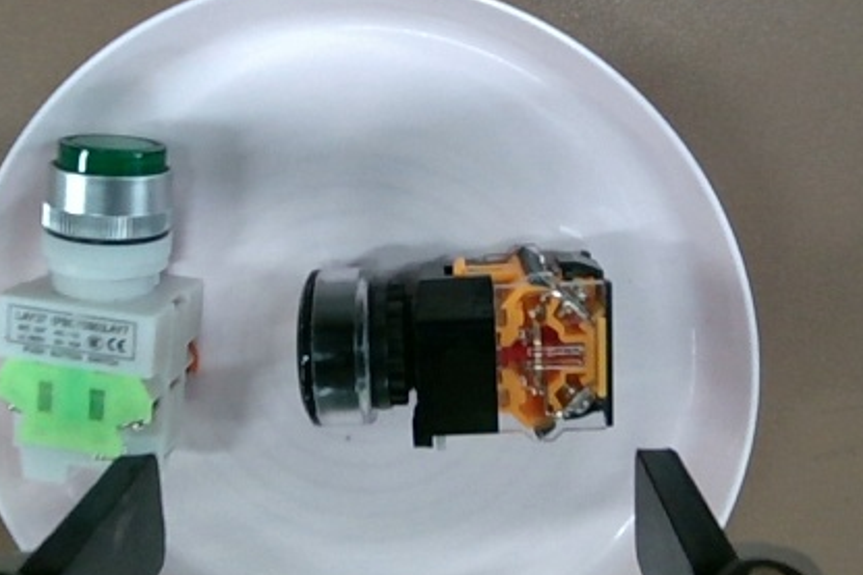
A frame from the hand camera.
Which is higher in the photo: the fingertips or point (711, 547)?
The fingertips.
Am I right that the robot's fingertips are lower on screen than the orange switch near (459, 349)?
Yes.
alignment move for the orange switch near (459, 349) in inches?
Right 0.5 inches, then up 0.8 inches.
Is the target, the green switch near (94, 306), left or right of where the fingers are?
Left.
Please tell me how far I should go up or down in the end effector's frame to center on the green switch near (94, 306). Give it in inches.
Up 1.2 inches.
